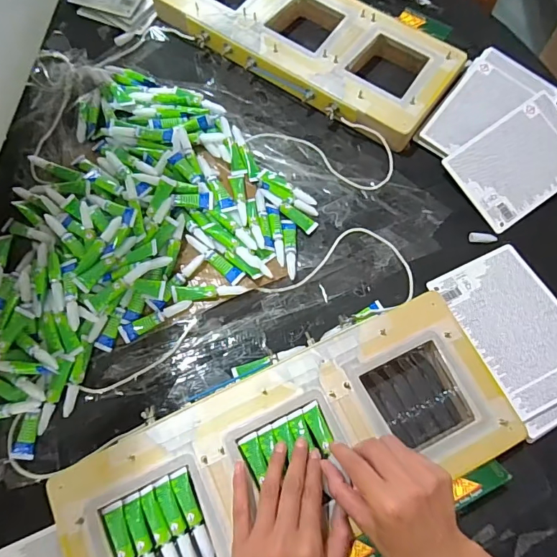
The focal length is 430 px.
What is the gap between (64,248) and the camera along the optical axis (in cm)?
49.8

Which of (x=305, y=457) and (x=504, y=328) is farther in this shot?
(x=504, y=328)

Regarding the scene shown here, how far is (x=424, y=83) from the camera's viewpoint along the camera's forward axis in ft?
1.83

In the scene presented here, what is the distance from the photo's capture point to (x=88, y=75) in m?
0.61

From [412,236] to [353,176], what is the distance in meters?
0.11

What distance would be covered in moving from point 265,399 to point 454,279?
0.26m

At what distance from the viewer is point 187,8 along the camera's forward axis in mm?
613

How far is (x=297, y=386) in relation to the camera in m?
0.43

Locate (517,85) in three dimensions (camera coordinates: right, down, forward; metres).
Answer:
(0.311, -0.251, 0.561)

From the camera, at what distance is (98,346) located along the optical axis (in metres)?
0.47

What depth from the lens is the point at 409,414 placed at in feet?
1.40

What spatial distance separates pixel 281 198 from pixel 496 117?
0.30 meters

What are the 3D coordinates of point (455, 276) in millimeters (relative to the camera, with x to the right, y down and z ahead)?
(204, -2, 496)

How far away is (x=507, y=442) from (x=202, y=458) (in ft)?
0.95

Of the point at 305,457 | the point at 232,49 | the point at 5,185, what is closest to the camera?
the point at 305,457

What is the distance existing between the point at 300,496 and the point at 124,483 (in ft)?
0.54

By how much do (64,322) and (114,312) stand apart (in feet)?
0.17

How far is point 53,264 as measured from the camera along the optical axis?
486 millimetres

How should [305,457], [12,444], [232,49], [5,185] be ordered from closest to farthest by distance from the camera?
[305,457], [12,444], [5,185], [232,49]

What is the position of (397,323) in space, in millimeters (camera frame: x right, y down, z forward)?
(124, 47, 450)

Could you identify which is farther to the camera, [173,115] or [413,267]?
[173,115]

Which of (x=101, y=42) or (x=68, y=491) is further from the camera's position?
(x=101, y=42)

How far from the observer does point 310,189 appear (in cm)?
54.7
